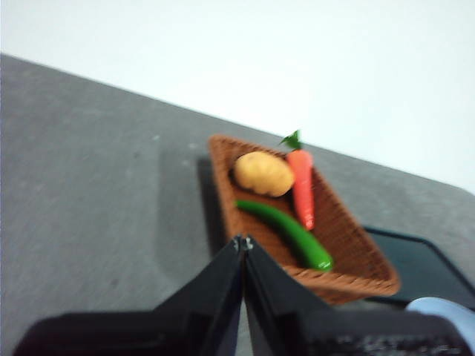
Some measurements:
<question>Must the jaws be moved left so they line up with the brown wicker basket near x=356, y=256?</question>
<answer>no</answer>
<question>you're the gripper. is the yellow-orange fruit less than 20 cm from your fingertips?</question>
<answer>no</answer>
<question>left or right of the jaws: the dark green pepper</question>
<answer>right</answer>
<question>With 10 cm more along my pointing direction, would I still be short of the dark green pepper?</question>
<answer>yes</answer>
<question>how far is the brown wicker basket in front of gripper along the direction its pointing
(Unit: cm) Roughly is fine.</question>
<answer>24 cm</answer>
